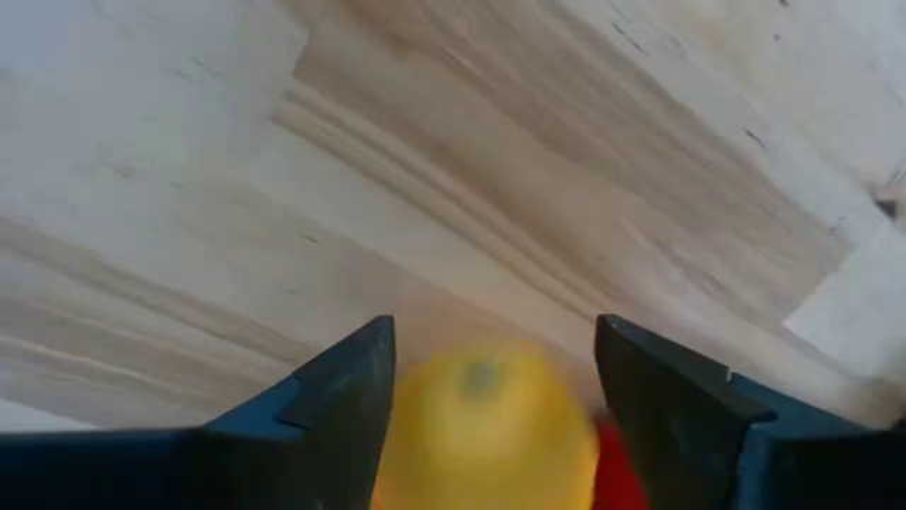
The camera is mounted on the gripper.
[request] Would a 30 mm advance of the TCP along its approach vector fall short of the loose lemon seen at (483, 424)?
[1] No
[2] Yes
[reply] 1
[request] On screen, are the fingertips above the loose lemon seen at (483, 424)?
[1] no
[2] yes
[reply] 2
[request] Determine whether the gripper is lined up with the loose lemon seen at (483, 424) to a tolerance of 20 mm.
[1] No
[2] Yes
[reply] 1
